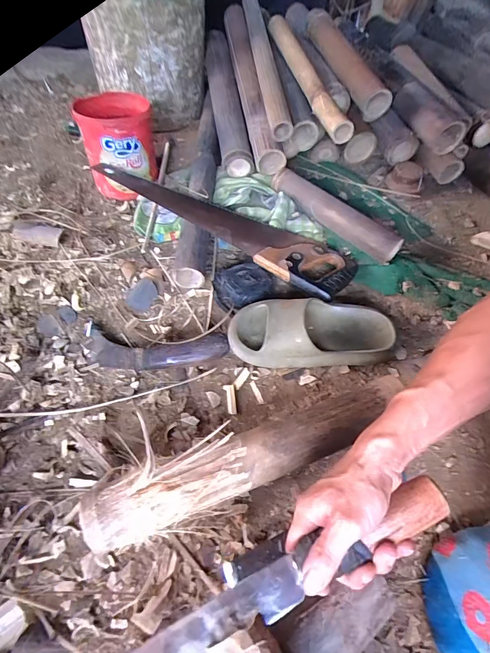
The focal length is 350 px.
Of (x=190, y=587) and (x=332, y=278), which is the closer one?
(x=190, y=587)

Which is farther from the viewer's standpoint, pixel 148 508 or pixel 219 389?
pixel 219 389

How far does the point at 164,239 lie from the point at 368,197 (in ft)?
1.462

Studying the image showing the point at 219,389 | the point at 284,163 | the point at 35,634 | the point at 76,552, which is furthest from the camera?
the point at 284,163

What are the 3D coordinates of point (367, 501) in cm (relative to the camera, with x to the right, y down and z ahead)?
(9.9, 14.1, 28.1)

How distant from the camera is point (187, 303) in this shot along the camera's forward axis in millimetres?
574

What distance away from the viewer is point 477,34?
112.0 cm

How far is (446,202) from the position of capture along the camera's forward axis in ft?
2.510

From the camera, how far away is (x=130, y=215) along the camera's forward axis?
2.228ft

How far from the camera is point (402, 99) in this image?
698 millimetres

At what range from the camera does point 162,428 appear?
463mm

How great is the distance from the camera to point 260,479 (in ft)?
1.259

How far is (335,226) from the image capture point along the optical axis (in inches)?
25.53

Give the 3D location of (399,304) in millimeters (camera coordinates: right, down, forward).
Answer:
(263, -37, 591)

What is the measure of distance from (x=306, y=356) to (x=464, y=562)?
0.918ft

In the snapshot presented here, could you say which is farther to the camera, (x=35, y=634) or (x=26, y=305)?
(x=26, y=305)

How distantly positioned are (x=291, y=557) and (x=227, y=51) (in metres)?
0.942

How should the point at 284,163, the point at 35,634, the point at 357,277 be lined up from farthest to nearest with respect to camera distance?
1. the point at 284,163
2. the point at 357,277
3. the point at 35,634

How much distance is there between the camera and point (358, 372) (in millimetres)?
510

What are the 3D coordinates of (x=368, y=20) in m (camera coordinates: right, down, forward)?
(0.397, -0.984, 1.118)

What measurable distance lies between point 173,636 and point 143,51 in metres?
0.929

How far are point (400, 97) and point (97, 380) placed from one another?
2.561ft

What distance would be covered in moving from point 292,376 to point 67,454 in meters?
0.310
